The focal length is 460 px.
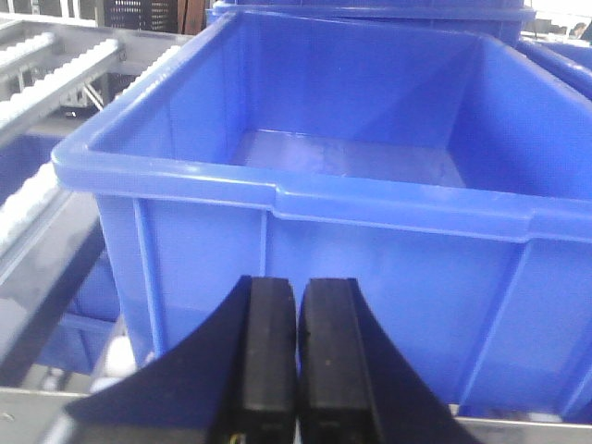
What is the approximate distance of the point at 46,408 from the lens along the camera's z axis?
0.289 meters

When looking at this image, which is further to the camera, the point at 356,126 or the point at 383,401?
the point at 356,126

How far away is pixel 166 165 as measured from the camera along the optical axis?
0.754 feet

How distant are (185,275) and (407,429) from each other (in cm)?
22.0

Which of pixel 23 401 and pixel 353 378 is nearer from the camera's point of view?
pixel 353 378

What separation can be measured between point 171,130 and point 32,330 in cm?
17.9

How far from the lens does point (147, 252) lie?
25.7 centimetres

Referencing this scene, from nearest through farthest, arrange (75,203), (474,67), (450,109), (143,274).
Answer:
(143,274), (75,203), (474,67), (450,109)

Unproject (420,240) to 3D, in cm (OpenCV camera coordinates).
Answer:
(7.0, 2.1, 24.0)

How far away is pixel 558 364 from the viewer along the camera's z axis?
0.945 ft

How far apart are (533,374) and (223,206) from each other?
0.225m

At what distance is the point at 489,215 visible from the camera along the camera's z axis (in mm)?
215

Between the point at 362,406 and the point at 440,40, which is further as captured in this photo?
the point at 440,40

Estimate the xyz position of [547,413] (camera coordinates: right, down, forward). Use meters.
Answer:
(0.178, 0.145, 0.314)

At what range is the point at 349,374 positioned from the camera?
0.265 feet

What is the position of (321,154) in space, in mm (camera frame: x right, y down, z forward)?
(50, -66, 640)

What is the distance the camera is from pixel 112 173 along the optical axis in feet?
0.734

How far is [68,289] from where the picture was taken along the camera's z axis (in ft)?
1.261

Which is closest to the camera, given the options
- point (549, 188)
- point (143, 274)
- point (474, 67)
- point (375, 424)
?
point (375, 424)

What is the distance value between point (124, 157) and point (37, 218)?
0.331m

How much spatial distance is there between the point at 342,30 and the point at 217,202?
0.463m

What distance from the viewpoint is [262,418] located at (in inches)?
3.05

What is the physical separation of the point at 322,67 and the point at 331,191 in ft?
1.498
